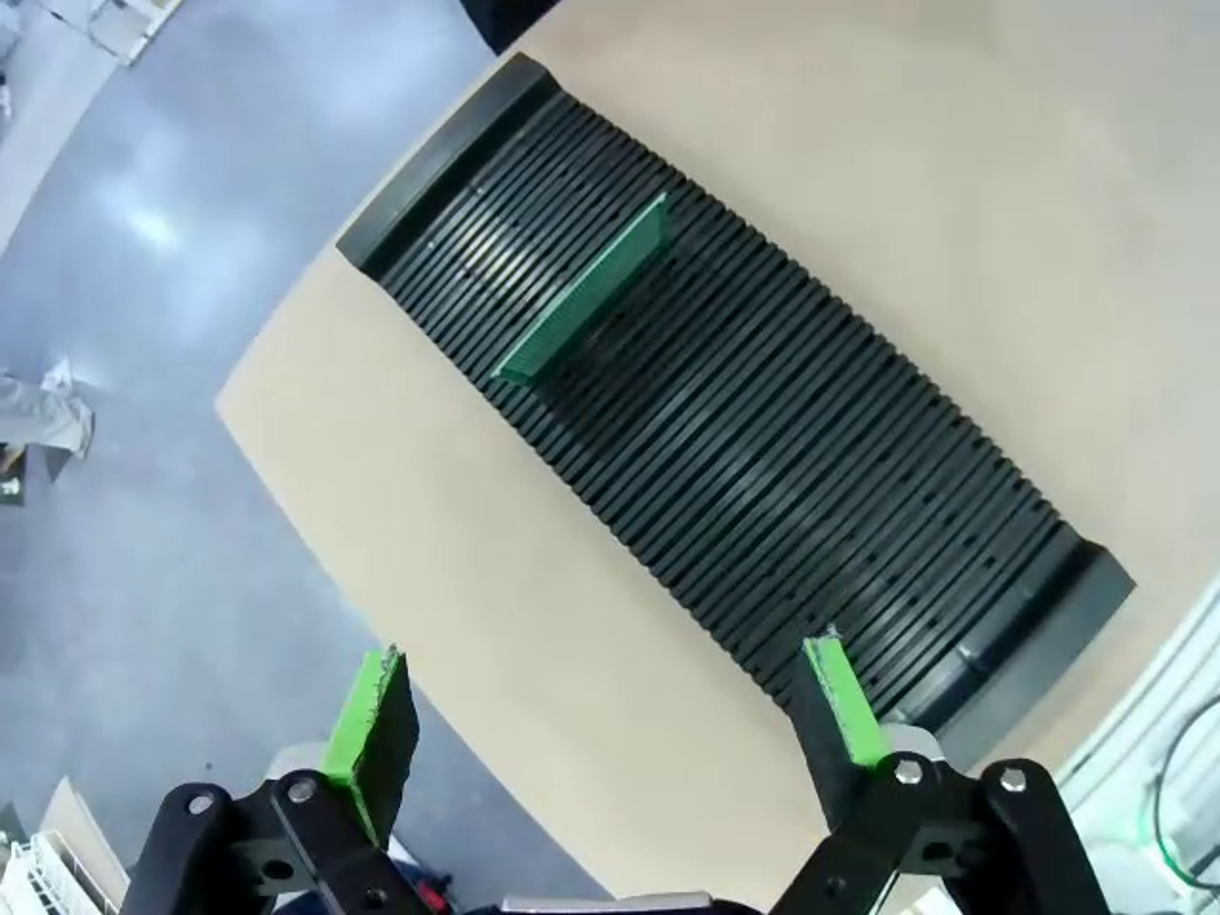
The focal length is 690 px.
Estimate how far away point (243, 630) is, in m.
1.588
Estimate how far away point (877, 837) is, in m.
0.081
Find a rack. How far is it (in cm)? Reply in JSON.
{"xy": [801, 479], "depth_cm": 35.0}
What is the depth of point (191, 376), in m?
1.742
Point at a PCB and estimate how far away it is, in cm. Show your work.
Pixel: (582, 290)
Endpoints: (507, 382), (666, 212)
Size in pixels = sqrt((666 - 507)^2 + (382 - 212)^2) = 233 px
True size ≈ 12.2 cm
Distance = focal length * true size / size in pixels = 690 * 12.2 / 233 = 36.1 cm
